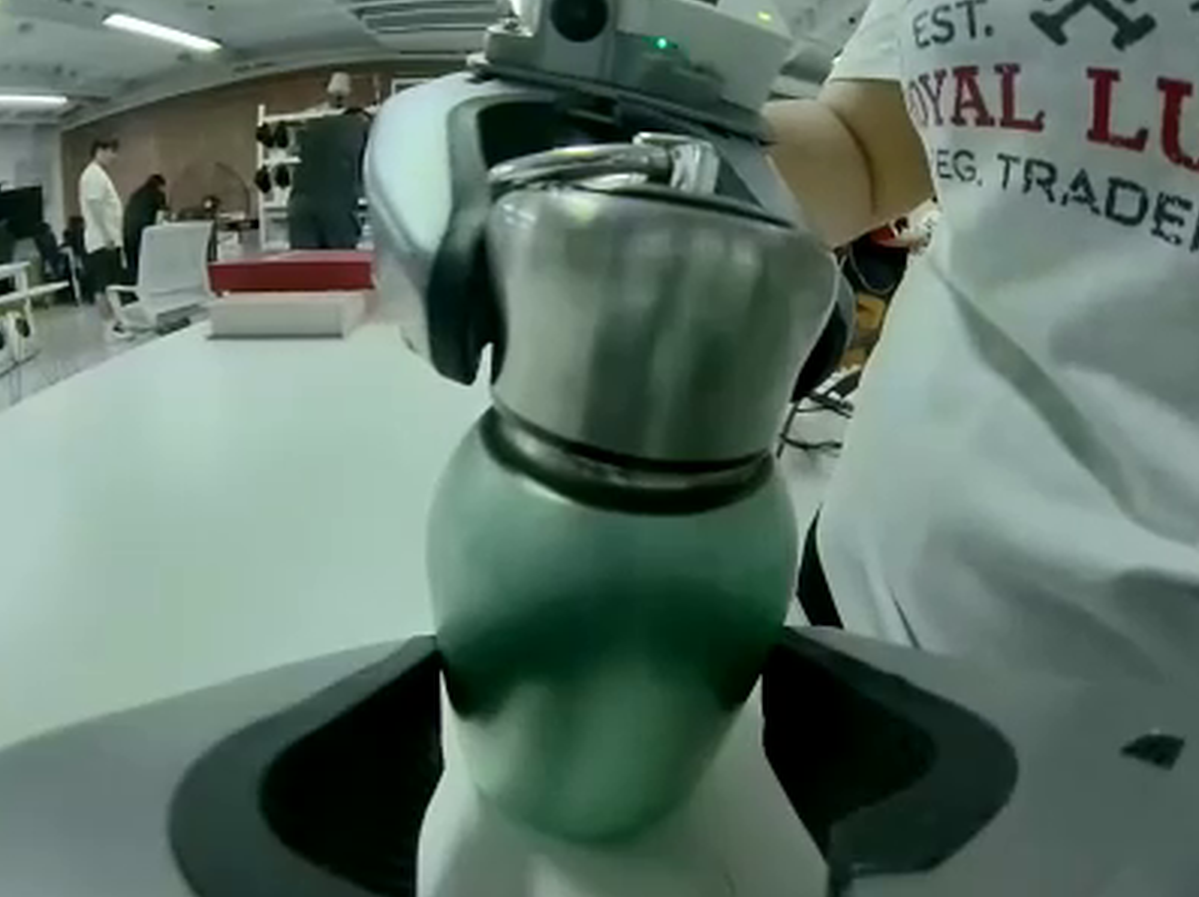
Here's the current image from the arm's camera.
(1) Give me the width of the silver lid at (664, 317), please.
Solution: approx. 0.041 m
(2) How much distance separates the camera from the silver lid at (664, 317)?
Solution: approx. 0.050 m
